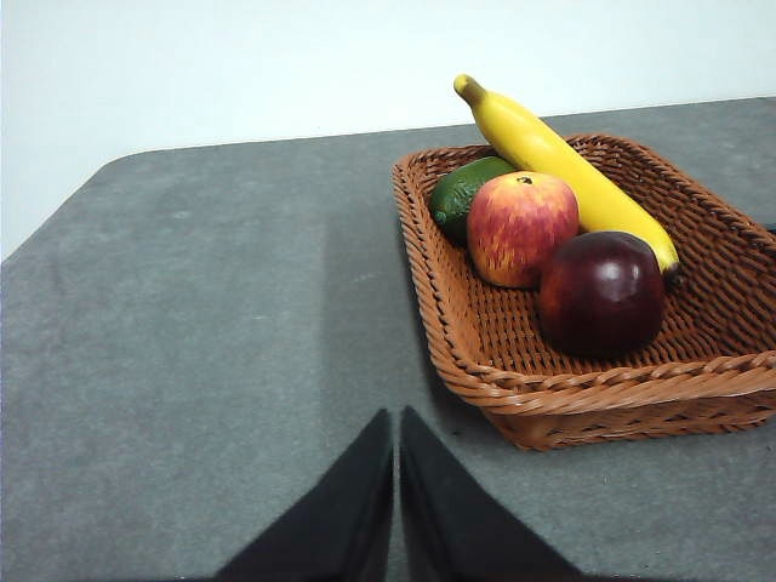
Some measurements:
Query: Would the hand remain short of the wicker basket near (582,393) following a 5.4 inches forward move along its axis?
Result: No.
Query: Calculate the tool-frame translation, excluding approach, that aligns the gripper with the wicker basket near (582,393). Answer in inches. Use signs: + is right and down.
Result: 2.7, 1.5
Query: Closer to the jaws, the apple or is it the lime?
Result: apple
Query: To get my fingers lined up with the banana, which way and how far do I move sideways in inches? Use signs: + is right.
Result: 4.6
